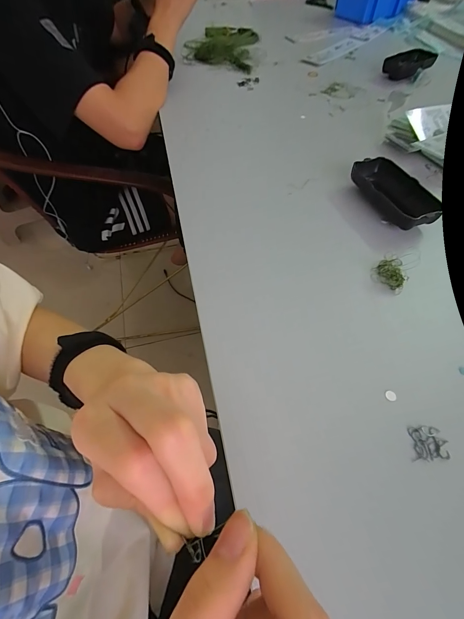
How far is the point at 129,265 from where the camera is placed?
140.1cm

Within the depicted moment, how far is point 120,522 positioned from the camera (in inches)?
10.09

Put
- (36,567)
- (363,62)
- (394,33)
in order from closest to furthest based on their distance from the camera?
1. (36,567)
2. (363,62)
3. (394,33)

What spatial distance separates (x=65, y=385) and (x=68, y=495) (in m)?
0.079

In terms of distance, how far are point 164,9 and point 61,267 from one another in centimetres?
123.2

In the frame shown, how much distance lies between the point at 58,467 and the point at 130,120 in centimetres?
47.1

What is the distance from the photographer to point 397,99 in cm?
51.3

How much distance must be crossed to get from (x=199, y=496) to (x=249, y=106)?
569 mm

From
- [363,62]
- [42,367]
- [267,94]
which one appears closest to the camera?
[42,367]

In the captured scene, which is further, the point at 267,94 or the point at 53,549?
the point at 267,94

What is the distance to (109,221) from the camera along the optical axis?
2.403 ft

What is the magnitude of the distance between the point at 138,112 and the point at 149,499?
52.1 cm

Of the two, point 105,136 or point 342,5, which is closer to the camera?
point 105,136

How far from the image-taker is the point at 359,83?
539 millimetres

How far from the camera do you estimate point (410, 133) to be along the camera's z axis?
1.304 feet

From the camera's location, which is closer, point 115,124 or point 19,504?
point 19,504

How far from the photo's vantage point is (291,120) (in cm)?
47.4

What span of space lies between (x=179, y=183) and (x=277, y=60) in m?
0.329

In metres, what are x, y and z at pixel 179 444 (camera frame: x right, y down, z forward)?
(-0.018, 0.046, 0.099)

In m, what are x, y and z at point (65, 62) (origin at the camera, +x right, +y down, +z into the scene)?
(-0.263, -0.391, 0.464)

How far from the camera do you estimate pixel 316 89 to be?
20.63 inches

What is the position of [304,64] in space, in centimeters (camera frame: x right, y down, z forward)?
(14.3, -48.3, 57.8)

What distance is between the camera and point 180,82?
1.750 feet
